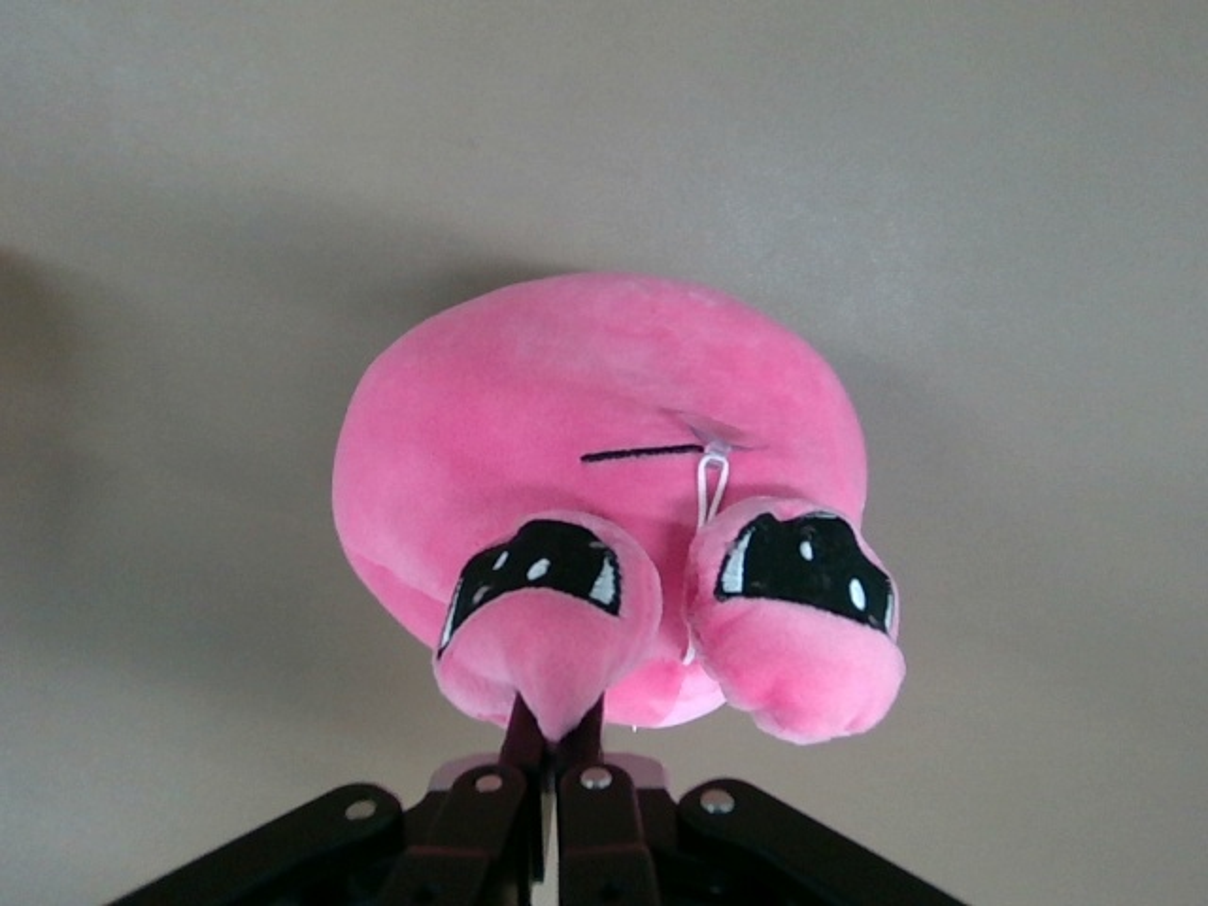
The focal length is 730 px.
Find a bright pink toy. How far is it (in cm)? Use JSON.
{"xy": [601, 470], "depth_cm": 20.0}
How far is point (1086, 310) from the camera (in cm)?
34.8
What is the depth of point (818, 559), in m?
0.172
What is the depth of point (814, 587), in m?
0.167
